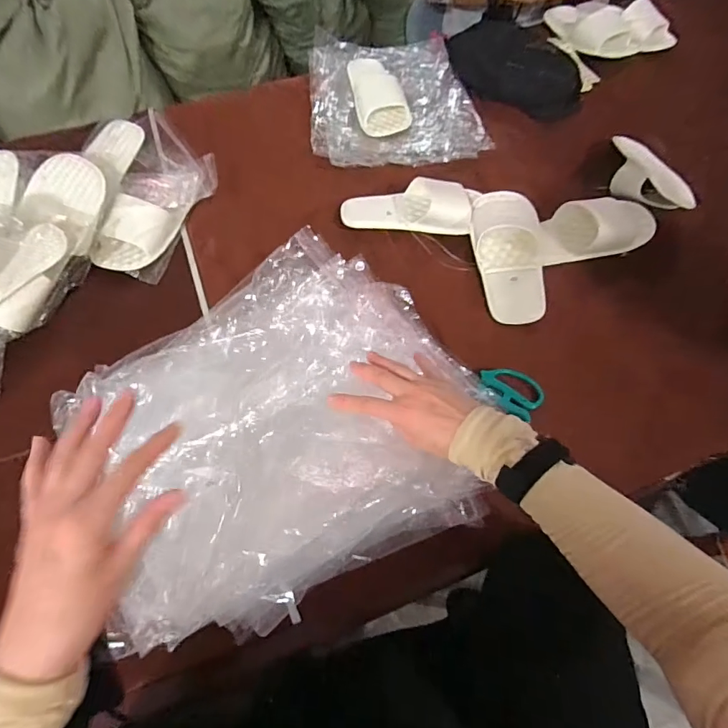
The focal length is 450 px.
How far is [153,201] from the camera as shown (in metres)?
0.713

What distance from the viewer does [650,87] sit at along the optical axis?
0.951 meters

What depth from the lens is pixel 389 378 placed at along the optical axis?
0.468m

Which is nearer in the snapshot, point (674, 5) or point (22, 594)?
point (22, 594)

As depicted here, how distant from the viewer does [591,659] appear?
430 mm

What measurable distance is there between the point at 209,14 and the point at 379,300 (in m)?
1.681

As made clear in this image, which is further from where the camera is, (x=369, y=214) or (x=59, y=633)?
(x=369, y=214)

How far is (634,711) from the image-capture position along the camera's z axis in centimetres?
39.9

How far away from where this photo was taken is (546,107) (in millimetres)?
909

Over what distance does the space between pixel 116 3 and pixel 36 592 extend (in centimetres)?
195.2

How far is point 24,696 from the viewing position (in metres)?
0.220

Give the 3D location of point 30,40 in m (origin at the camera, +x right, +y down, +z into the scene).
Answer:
(-0.958, -0.913, 1.322)

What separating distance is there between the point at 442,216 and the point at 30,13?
58.64 inches

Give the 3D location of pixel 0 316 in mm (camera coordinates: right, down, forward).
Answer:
(-483, -60, 579)

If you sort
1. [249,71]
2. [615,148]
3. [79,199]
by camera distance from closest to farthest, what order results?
[79,199] → [615,148] → [249,71]

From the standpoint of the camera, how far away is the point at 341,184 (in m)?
0.772

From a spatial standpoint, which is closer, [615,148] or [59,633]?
[59,633]

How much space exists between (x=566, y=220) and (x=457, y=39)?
0.540 m

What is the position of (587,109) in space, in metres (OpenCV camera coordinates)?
(0.421, -0.478, 0.915)

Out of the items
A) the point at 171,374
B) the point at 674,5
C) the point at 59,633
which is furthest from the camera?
the point at 674,5

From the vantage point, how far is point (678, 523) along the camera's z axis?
1.187 m

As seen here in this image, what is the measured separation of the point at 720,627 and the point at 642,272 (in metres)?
0.567

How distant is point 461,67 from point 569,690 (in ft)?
3.415
